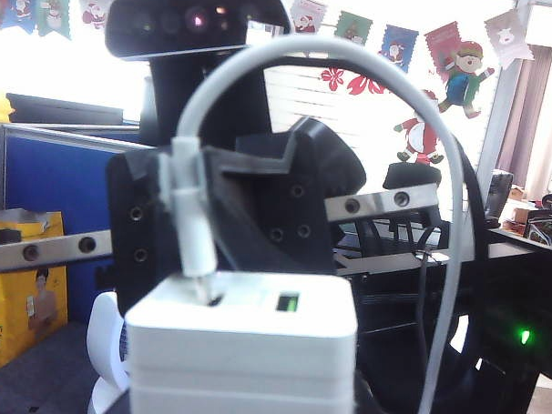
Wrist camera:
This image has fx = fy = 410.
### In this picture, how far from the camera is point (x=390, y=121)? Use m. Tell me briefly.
Relative to the camera, point (x=390, y=121) sits at a depth of 1.667 m.

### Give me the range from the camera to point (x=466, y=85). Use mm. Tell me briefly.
The distance from the camera to point (x=466, y=85) is 1628 mm.

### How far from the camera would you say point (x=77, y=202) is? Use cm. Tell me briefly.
Along the camera's viewing axis, point (x=77, y=202) is 81.6 cm out.

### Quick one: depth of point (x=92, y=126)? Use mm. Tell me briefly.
Looking through the camera, point (x=92, y=126) is about 1133 mm away.

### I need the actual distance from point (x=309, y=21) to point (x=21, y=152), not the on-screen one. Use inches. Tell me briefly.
In the real scene, point (x=309, y=21) and point (x=21, y=152) are separated by 47.1 in, point to point.

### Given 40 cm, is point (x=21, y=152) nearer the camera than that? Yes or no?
no

